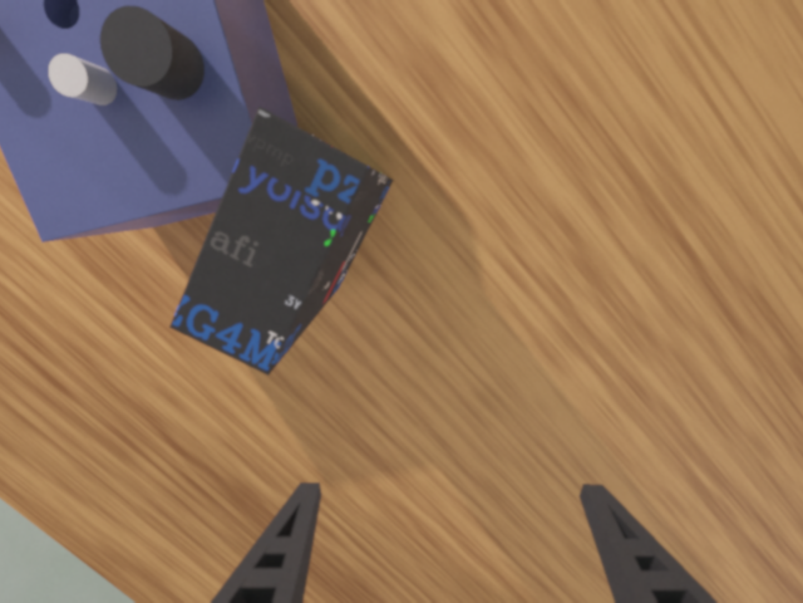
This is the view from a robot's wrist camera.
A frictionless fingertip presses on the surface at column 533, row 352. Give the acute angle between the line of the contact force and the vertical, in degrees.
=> 0
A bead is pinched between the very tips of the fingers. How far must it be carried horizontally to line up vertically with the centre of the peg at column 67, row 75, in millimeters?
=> 166
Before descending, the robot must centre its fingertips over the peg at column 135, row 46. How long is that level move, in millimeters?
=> 150
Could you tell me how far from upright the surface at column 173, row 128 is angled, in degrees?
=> 90
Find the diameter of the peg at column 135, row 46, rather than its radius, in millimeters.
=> 23
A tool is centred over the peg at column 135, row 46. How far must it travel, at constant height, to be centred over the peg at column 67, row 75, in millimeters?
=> 30
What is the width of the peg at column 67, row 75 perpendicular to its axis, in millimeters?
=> 13
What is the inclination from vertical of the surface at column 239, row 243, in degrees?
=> 90
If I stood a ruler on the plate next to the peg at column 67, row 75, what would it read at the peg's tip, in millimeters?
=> 15
